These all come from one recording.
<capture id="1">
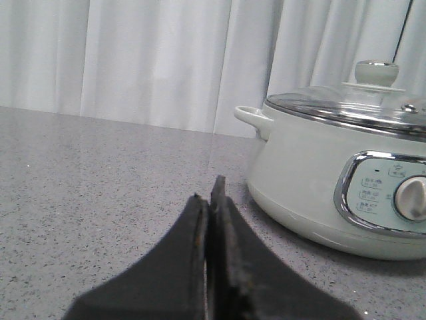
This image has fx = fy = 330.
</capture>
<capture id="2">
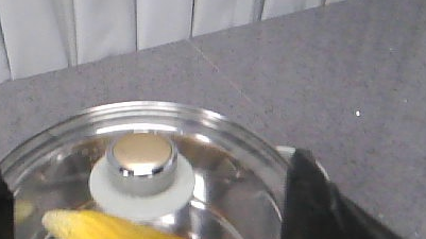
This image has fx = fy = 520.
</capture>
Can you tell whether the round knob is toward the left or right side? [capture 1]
Right
